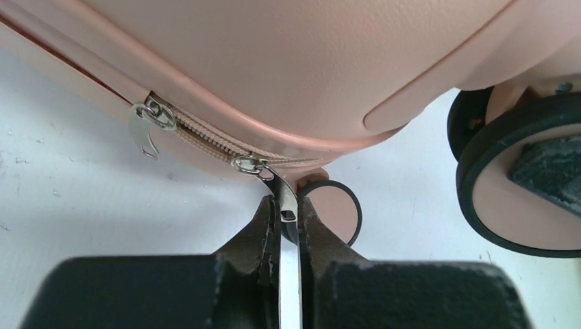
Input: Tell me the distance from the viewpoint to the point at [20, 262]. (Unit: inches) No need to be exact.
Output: 7 inches
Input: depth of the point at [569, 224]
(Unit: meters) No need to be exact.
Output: 0.10 meters
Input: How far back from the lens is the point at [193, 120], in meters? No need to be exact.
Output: 0.11 meters
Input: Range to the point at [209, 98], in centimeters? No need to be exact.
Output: 10 centimeters
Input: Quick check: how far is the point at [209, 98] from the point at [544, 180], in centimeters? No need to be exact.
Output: 10 centimeters
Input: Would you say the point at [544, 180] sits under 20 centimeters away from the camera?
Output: yes
